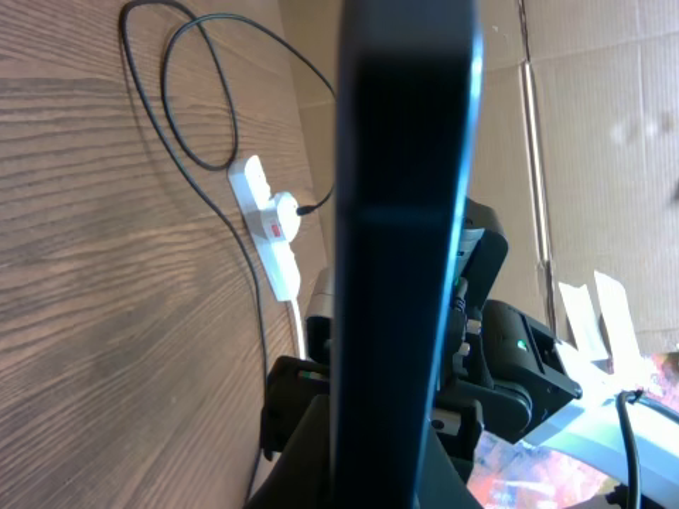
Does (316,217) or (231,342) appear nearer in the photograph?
(231,342)

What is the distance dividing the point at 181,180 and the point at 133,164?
0.239 ft

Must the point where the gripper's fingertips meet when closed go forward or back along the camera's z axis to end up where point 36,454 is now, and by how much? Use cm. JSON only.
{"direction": "forward", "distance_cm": 15.9}

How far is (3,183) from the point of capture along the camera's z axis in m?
0.26

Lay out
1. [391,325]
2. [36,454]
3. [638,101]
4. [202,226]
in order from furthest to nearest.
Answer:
[638,101] → [202,226] → [36,454] → [391,325]

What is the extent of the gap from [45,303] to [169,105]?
24.0 centimetres

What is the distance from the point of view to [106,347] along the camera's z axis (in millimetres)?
319

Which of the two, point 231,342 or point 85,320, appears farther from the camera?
point 231,342

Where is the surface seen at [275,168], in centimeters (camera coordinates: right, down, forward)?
(-10.2, -13.5, 72.9)

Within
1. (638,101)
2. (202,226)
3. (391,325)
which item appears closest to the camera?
(391,325)

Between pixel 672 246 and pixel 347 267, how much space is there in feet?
3.42

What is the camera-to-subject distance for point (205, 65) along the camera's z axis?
21.17 inches

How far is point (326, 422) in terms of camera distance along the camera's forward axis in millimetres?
80

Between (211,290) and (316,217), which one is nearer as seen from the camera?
(211,290)

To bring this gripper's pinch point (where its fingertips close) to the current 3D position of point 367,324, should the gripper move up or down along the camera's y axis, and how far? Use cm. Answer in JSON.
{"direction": "up", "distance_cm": 2.7}

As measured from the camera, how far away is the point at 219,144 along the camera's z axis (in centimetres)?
54.5

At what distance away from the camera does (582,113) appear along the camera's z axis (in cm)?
84.5

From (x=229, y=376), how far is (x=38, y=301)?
0.25 meters

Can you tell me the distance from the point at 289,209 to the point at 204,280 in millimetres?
165

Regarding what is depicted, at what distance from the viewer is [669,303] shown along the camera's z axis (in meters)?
0.89

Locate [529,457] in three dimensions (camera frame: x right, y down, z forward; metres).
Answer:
(0.448, 0.479, 1.068)

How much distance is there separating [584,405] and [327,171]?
0.76m

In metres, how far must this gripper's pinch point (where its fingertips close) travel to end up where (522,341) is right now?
0.23

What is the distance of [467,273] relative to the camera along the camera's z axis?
9.77 inches

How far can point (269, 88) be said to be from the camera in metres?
0.77

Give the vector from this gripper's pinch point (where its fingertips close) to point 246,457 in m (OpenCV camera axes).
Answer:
(-0.101, 0.186, 0.402)

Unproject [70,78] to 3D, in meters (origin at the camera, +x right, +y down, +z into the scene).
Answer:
(-0.188, -0.123, 0.321)
